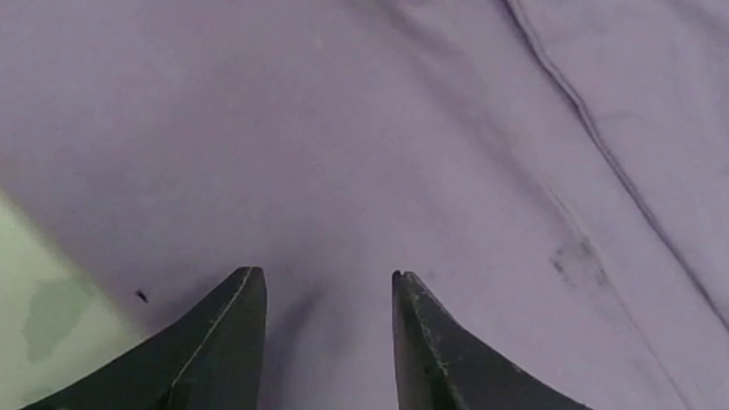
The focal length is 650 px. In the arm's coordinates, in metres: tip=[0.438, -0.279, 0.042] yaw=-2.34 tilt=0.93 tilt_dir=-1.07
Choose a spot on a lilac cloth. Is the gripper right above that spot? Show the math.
Lilac cloth: at (197, 4)
Going straight down, the gripper lands at: (293, 270)
Offset right in the picture ≈ -0.026 m
Offset up in the picture ≈ 0.068 m
Picture right, in the arm's axes = (cos(yaw), sin(yaw)) = (cos(-2.34), sin(-2.34)) = (-0.696, -0.718)
Picture up, in the arm's axes = (-sin(yaw), cos(yaw)) = (0.718, -0.696)
Move = offset right * picture right + offset up * picture up = -0.026 * (-0.696, -0.718) + 0.068 * (0.718, -0.696) = (0.067, -0.029) m
Goal = tip + move = (0.438, -0.279) + (0.067, -0.029) = (0.505, -0.308) m
Distance to move = sqrt(0.067^2 + (-0.029)^2) = 0.073 m
Lined up (within 0.02 m)? 0.073 >= 0.02, so no
